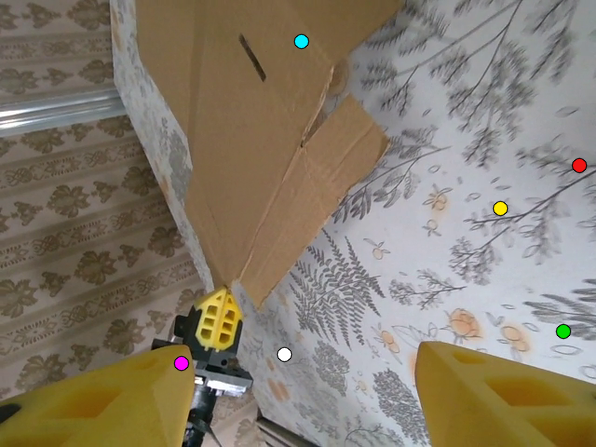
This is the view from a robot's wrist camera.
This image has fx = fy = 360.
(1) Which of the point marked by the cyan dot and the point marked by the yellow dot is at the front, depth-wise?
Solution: The point marked by the yellow dot.
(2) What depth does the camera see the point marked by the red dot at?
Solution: 12.8 cm.
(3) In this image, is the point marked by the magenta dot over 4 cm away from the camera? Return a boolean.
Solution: True
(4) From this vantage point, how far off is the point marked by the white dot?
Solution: 44.6 cm.
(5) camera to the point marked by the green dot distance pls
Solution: 15.3 cm.
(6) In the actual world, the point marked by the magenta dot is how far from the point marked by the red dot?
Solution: 14.5 cm.
